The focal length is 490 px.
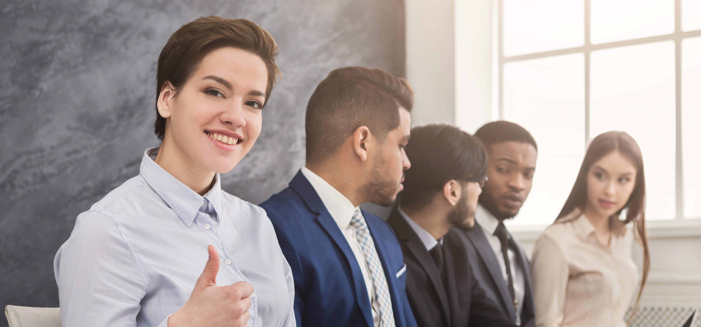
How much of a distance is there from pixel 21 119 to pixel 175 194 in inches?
21.9

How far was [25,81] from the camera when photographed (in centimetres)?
123

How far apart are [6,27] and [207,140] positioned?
633mm

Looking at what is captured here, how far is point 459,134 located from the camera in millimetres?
2273

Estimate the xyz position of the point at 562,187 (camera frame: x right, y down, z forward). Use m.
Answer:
(1.38, 0.16, 3.19)

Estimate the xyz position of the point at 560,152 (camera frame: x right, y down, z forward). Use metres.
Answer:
(1.38, -0.07, 3.23)

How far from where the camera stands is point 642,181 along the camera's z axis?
249 centimetres

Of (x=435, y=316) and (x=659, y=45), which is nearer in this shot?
(x=435, y=316)

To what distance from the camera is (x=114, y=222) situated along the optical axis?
85 centimetres

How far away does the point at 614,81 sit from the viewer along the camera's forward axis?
3.17 metres

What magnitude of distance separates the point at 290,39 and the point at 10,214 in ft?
4.41

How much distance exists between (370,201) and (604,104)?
2.12 meters

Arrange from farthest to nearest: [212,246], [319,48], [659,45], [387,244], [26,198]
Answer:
1. [659,45]
2. [319,48]
3. [387,244]
4. [26,198]
5. [212,246]

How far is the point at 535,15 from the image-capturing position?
3439 mm

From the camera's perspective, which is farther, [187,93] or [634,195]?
[634,195]

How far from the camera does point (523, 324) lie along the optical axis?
2.44 metres

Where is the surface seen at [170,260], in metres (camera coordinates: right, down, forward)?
(-0.33, 0.18, 0.90)

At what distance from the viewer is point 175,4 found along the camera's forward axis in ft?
5.43

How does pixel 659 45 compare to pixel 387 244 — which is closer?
pixel 387 244

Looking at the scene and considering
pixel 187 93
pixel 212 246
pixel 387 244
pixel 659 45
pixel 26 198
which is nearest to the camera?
pixel 212 246

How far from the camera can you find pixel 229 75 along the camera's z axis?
1050 mm

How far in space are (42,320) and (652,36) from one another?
11.4 ft

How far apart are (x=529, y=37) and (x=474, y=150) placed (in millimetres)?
1606
